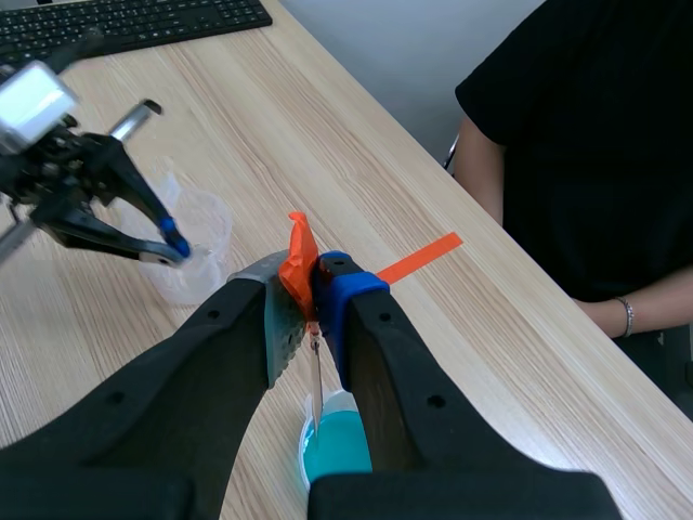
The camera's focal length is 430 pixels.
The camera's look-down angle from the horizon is 57°.
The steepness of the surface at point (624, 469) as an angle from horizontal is 0°.
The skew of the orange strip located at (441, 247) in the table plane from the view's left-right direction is 34°.
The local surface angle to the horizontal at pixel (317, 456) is 11°.
